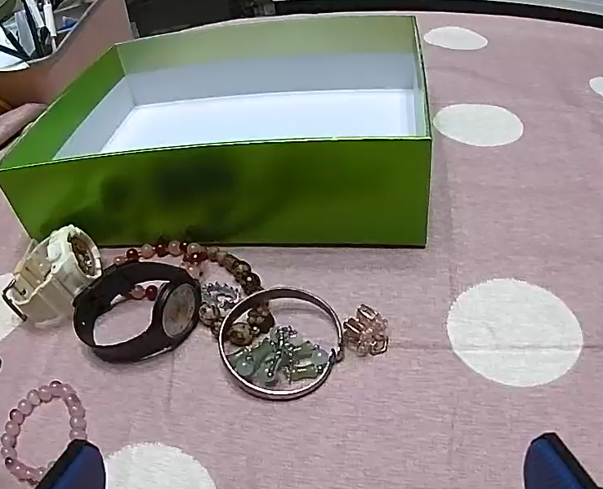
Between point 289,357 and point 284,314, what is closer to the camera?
point 289,357

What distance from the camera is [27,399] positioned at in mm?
240

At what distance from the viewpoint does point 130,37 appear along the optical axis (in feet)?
2.023

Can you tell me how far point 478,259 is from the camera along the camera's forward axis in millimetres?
278

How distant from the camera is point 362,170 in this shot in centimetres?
25.7

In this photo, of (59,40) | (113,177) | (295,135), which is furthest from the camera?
(59,40)

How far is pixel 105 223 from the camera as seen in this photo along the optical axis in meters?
0.310

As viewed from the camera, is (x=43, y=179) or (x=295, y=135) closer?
(x=43, y=179)

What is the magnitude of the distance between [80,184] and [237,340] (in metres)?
0.139

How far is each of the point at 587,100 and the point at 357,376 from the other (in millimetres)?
359

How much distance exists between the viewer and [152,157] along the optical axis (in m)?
0.268

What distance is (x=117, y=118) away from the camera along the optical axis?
447mm

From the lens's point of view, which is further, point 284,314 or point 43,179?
point 43,179

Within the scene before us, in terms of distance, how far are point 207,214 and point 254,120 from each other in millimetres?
153

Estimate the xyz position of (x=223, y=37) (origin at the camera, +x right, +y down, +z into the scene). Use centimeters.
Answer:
(-7.0, -18.5, 41.9)

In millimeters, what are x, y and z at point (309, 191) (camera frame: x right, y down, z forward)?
(4, -29, 271)

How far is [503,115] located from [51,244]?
0.354m

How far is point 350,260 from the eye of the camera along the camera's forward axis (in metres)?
0.290

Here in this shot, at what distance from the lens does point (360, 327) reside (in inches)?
9.63

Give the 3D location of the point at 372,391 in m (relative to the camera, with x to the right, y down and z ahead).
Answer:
(0.033, 0.068, 0.226)

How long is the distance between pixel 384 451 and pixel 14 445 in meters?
0.194

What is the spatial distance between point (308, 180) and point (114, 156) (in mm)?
110

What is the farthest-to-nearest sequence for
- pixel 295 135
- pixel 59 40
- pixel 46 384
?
pixel 59 40
pixel 295 135
pixel 46 384
